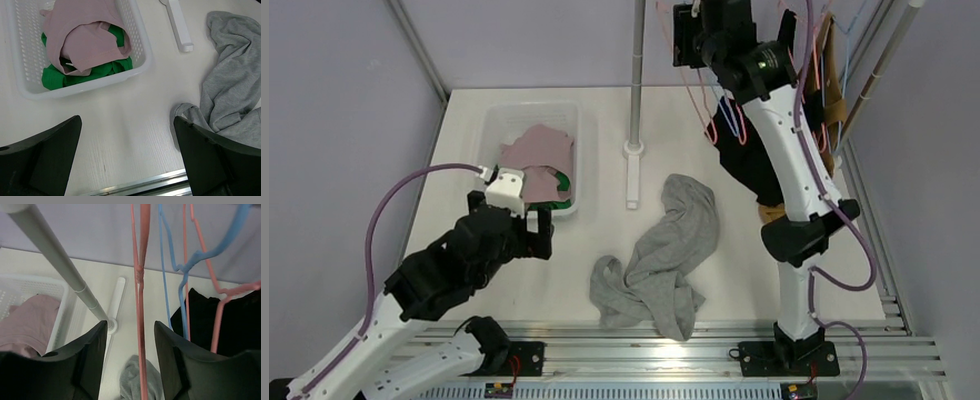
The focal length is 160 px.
fingertips → the green cloth at x=57, y=75	9.5 inches
the pink cloth at x=81, y=33 left-right relation to gripper	Left
approach-axis distance from fingertips to the pink cloth at x=81, y=33	9.1 inches
